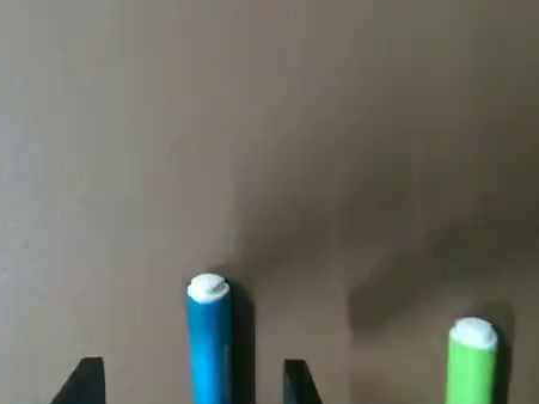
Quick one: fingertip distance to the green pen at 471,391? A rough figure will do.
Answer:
around 10 centimeters
